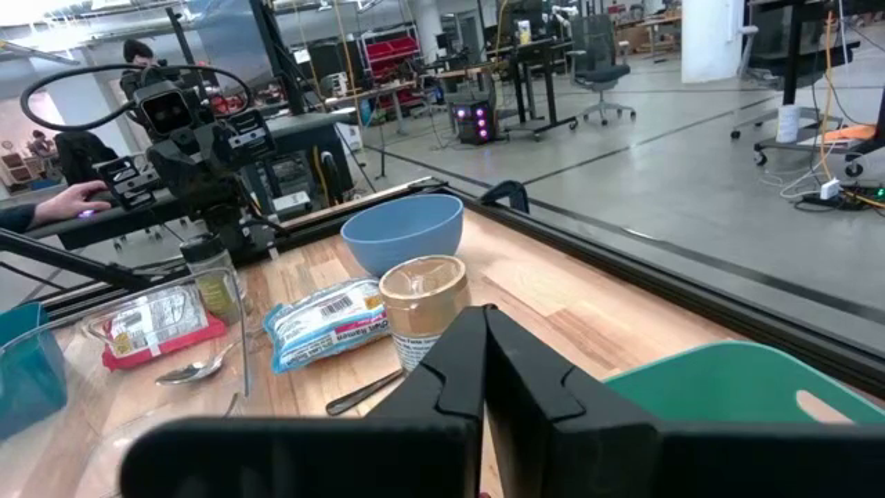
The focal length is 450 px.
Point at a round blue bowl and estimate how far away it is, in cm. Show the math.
Position in the image: (382, 244)
Edges: (350, 249), (461, 216)
Size in the image = sqrt((461 - 350)^2 + (249 - 216)^2) = 116 px
Real size ≈ 13.1 cm
Distance from the camera = focal length * real size / size in the image = 450 * 13.1 / 116 = 50.8 cm
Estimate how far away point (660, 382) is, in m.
0.253
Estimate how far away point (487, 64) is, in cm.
481.4
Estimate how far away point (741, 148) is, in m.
3.476
